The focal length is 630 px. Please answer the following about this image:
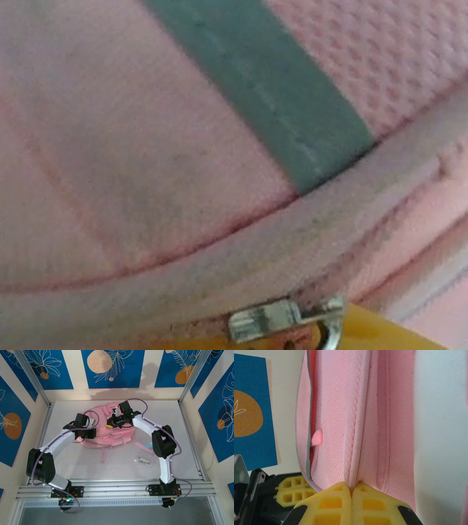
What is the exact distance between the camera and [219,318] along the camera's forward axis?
84mm

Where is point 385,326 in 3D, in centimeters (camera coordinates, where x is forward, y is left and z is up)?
(8.4, -2.0, -2.0)

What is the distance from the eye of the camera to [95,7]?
0.279ft

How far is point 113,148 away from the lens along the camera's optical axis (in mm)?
87

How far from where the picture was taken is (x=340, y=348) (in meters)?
0.08

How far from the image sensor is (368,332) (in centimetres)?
8.2

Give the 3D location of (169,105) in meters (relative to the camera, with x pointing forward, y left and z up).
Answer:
(0.086, 0.009, 0.010)

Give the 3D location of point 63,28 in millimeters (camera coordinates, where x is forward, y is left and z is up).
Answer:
(85, 23, 20)

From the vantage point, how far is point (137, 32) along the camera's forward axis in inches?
3.37

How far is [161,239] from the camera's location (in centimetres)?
8.7

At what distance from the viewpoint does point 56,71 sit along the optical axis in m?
0.09

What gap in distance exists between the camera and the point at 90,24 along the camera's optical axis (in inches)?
3.35
